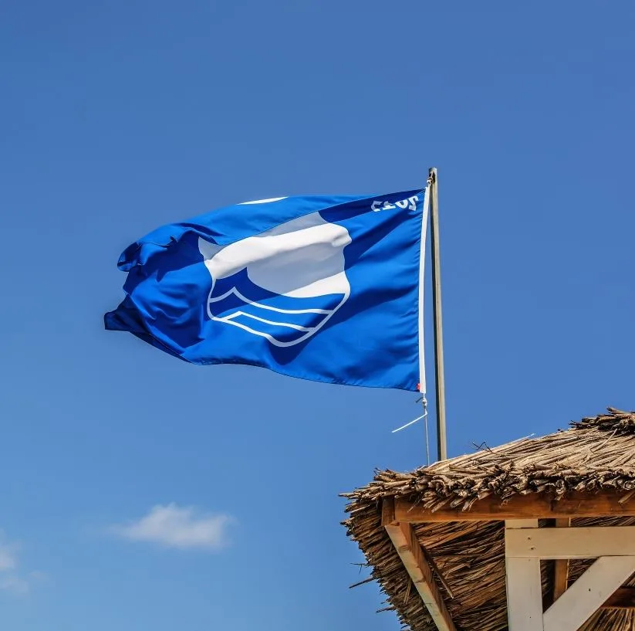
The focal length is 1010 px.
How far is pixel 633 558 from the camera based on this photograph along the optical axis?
5.71 meters

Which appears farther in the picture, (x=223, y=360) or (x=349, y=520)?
(x=223, y=360)

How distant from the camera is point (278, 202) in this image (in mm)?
8453

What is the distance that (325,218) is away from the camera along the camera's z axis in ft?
27.4

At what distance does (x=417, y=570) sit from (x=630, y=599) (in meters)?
1.55

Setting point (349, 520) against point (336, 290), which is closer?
point (349, 520)

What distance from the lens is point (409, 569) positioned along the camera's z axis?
19.8ft

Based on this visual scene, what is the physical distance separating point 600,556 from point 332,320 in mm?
2831

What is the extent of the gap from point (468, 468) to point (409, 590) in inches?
47.6

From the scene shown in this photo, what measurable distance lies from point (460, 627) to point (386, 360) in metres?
1.95

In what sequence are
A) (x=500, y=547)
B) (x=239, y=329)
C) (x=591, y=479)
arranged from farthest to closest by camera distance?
1. (x=239, y=329)
2. (x=500, y=547)
3. (x=591, y=479)

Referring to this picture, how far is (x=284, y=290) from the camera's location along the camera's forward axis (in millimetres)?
8094

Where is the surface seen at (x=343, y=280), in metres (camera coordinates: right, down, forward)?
(0.21, -0.28, 8.03)

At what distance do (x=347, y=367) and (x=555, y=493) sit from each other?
2.47 m

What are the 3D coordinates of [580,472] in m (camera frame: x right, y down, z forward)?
(1.39, 0.83, 5.34)

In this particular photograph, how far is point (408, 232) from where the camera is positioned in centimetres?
817

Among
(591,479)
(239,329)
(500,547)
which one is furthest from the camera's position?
(239,329)

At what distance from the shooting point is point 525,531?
19.2ft

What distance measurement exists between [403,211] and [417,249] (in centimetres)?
36

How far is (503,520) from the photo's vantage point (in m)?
6.20

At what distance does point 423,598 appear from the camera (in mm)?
6402

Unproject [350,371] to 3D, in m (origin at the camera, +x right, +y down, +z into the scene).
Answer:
(0.25, 0.42, 7.52)

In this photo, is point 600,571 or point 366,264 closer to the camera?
point 600,571
